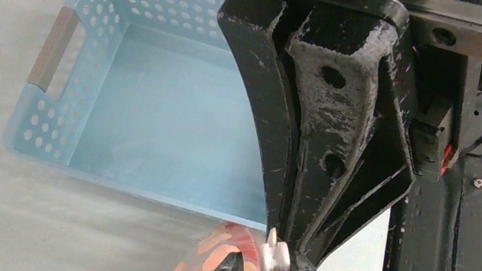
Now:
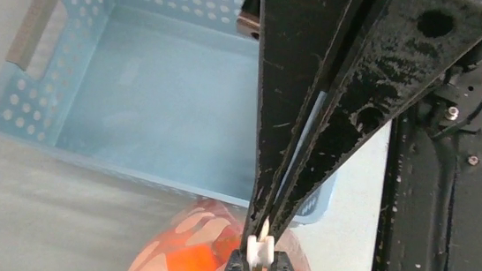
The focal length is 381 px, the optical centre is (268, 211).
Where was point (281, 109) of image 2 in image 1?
moved
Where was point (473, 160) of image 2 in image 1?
[478, 182]
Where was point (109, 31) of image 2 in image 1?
[123, 50]
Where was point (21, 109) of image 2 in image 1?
[41, 129]
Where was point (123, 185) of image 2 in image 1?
[137, 203]
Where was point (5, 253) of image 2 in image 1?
[19, 270]
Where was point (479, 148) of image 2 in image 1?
out of view
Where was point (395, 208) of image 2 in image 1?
[402, 229]
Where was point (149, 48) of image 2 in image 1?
[163, 68]
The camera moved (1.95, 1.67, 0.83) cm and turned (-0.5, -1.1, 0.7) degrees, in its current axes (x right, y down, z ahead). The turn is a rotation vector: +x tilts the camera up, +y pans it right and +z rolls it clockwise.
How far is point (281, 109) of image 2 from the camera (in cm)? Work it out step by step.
Match in image 1: it moved, so can't triangulate
Depth by eye ≈ 11.5 cm
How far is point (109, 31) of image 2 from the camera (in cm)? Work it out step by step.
Match in image 1: (123, 50)
Lens distortion: small
Corrected for the turn = (123, 50) rotated by (0.5, 1.1, -0.7) degrees = (129, 49)
Disparity in x = 129 - 109 = 20 px
Pixels from centre = 129 - 268 = -139 px
Depth = (focal length · move right - pixels from centre · move ahead) / disparity = (381 · 1.95 - (-139) · 0.83) / 20 = (742.95 - (-115.37)) / 20 = 858.32 / 20 = 42.9 cm
